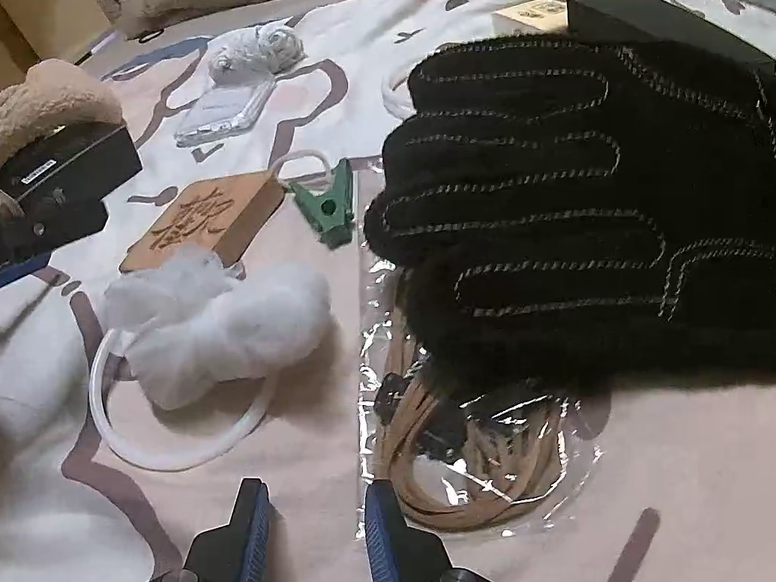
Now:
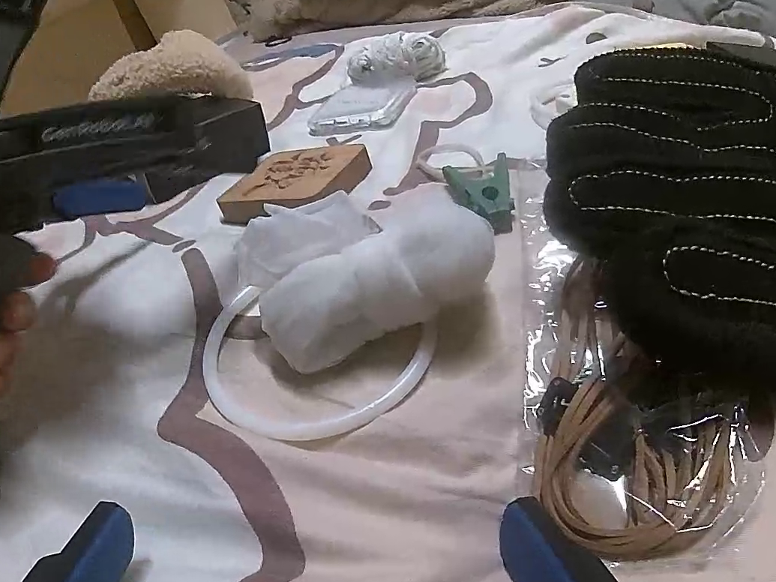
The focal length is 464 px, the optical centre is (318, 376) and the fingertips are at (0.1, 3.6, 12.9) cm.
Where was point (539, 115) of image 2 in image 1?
[390, 103]
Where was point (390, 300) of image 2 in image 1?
[223, 364]
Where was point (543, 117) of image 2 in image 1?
[393, 107]
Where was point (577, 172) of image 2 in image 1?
[396, 194]
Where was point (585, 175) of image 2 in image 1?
[399, 199]
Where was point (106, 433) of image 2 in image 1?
[28, 485]
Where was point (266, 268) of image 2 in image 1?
[128, 326]
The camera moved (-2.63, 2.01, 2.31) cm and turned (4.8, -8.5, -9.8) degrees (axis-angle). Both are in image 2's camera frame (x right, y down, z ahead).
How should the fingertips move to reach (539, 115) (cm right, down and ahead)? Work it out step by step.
Same point in image 1: (390, 103)
Lens distortion: too large to triangulate
Depth by eye ≈ 21.7 cm
Right of the camera ≈ 12.9 cm
Down from the camera ≈ -15.3 cm
Offset = (right, down, depth) − fingertips = (12.9, -15.3, 21.7) − (0.1, 3.6, 12.9) = (12.8, -18.9, 8.8) cm
Would the fingertips close on that exact spot? no
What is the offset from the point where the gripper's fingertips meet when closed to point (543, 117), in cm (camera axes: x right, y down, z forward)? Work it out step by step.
Same point in image 1: (393, 107)
Lens distortion: too large to triangulate
Depth by eye ≈ 21.3 cm
Right of the camera ≈ 12.9 cm
Down from the camera ≈ -14.9 cm
Offset = (right, down, depth) − fingertips = (12.9, -14.9, 21.3) − (0.1, 3.6, 12.9) = (12.8, -18.5, 8.4) cm
Would the fingertips close on that exact spot? no
